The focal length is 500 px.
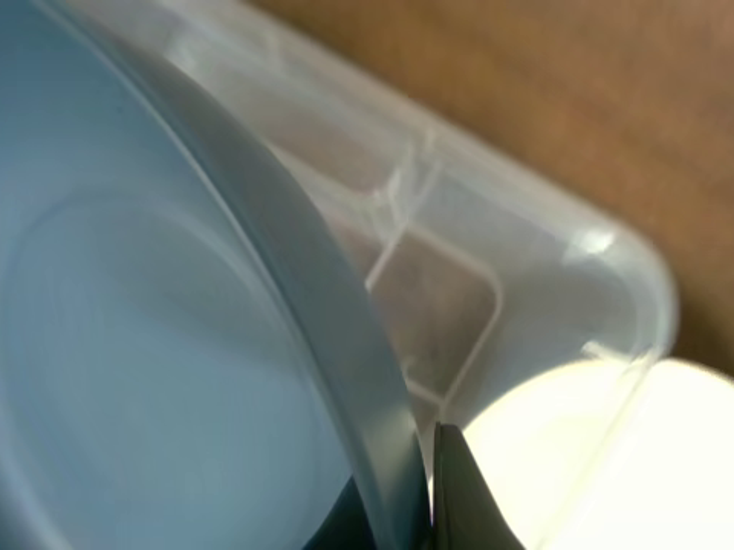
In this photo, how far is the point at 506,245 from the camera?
0.270 m

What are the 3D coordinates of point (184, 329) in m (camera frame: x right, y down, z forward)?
(-0.055, 0.016, 0.154)

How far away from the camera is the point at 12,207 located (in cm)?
15.5

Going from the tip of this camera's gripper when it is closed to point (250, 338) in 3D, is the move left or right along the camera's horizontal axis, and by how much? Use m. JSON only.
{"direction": "left", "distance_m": 0.041}

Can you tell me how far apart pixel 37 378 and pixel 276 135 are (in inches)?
6.48

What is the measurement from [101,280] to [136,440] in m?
0.052

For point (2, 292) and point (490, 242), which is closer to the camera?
point (2, 292)

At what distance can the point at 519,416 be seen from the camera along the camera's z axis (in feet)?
0.860

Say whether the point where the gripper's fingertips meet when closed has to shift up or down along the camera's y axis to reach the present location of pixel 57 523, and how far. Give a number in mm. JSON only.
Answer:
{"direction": "down", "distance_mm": 45}

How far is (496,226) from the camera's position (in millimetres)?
270

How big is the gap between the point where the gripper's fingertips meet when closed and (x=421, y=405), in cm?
18.3

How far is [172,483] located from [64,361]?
0.052 m

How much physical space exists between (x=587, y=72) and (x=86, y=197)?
9.94 inches

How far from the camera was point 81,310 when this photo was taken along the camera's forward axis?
0.161 metres

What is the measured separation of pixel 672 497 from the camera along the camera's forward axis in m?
0.265

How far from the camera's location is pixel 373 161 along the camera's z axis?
0.896 ft

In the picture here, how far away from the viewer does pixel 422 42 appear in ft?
0.891

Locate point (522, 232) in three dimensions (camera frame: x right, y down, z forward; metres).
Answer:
(0.087, -0.023, 0.270)

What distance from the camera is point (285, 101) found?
27.6 cm

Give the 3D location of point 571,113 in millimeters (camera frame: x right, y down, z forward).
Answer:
(114, -90, 268)

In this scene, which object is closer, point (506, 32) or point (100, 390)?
point (100, 390)

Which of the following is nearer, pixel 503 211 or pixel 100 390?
pixel 100 390

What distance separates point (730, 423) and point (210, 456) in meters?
0.248

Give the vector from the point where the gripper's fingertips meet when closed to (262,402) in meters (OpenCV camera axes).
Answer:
(-0.037, 0.003, 0.054)

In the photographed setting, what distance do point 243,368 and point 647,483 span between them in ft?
0.797
